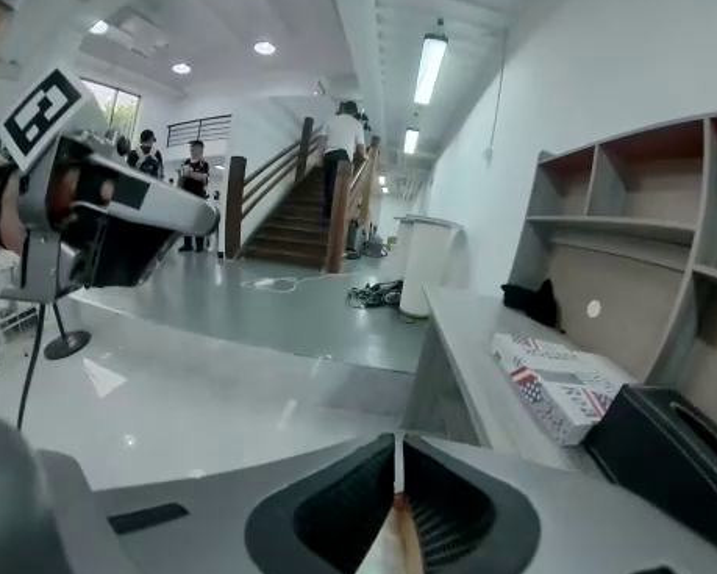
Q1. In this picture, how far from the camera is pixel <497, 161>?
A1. 4.6 ft.

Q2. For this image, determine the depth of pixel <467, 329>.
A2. 1.6 ft.

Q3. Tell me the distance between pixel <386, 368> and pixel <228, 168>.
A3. 10.8 ft.

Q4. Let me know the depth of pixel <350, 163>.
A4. 9.0 ft.

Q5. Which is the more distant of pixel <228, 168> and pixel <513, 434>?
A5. Pixel <228, 168>.

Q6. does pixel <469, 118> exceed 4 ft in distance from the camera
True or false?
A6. True.

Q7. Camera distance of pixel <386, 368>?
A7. 3.6 ft.

